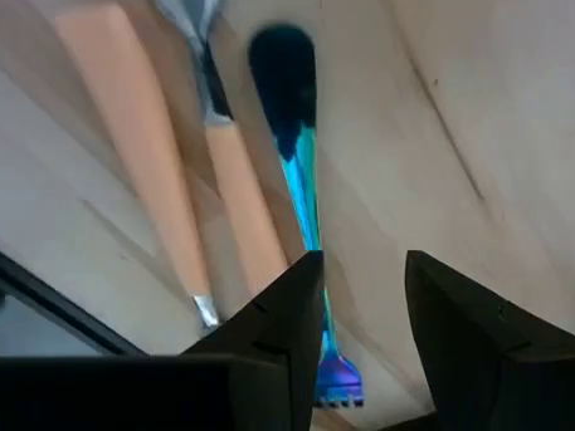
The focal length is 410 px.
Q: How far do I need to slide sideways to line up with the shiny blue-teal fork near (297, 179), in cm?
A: 2.4 centimetres to the left
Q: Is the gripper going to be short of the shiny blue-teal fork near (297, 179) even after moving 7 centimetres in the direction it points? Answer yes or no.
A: no
